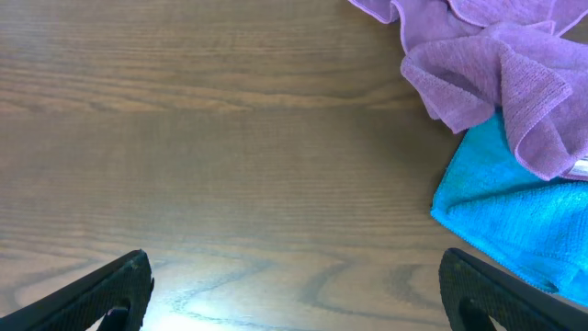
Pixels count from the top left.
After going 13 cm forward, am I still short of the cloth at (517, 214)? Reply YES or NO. YES.
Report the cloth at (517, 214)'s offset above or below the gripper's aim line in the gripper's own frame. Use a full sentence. For the arm to point straight at the cloth at (517, 214), its up/down shift in the gripper's own frame is 10.5 cm down.
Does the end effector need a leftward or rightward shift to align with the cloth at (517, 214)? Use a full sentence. With respect to the fingers, the cloth at (517, 214) is located on the right.
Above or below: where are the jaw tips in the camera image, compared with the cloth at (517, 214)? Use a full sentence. The jaw tips appear below the cloth at (517, 214) in the camera image.
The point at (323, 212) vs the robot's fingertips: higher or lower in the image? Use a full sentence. In the image, the point at (323, 212) appears higher than the robot's fingertips.
